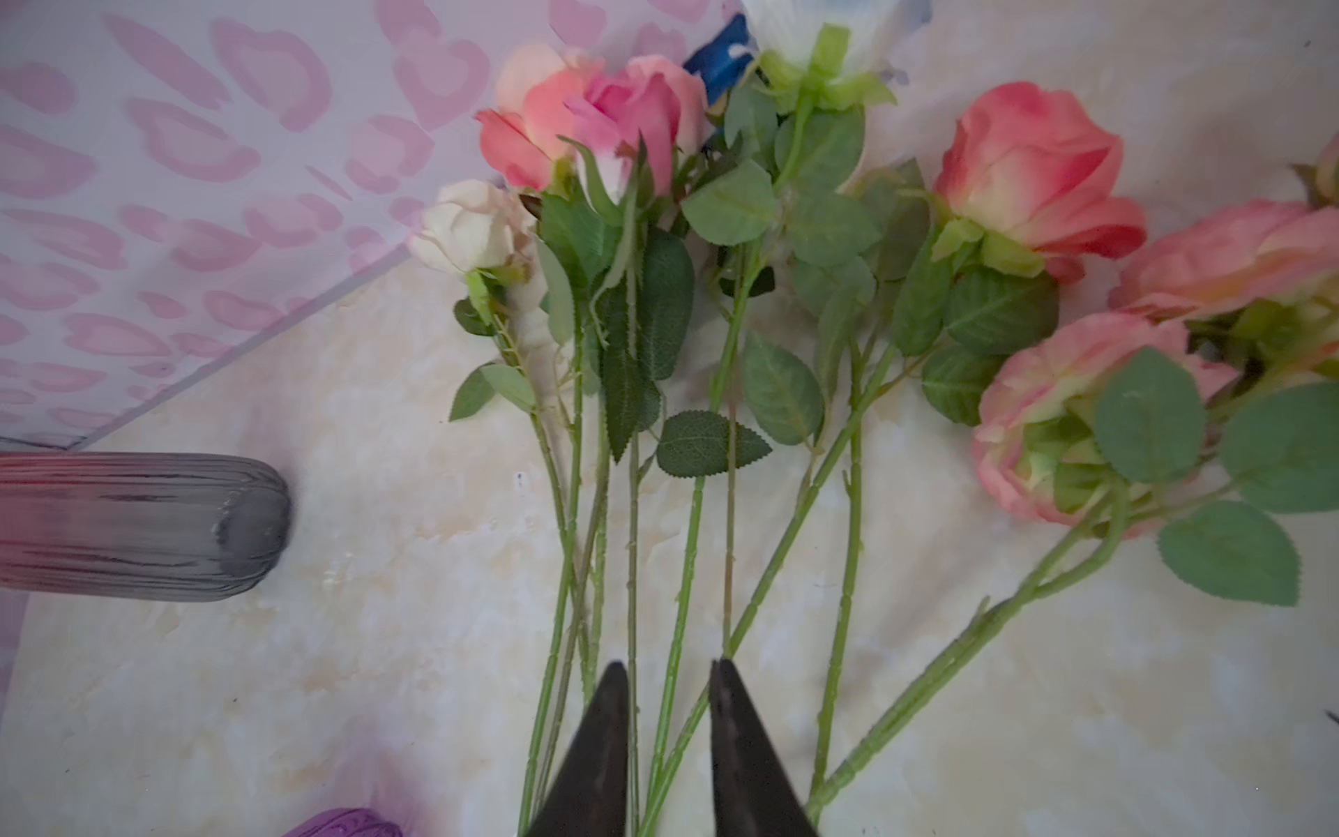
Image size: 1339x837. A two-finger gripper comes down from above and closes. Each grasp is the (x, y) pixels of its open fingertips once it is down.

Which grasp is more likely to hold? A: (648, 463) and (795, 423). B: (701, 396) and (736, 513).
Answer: B

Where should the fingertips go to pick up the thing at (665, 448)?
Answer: [[702, 405], [734, 502]]

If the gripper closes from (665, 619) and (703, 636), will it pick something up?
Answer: Yes

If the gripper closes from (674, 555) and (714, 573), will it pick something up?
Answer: Yes

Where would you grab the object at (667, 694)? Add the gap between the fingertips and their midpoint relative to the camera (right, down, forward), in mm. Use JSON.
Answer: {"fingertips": [[664, 596], [712, 612]], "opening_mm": 27, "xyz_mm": [12, 89, 242]}

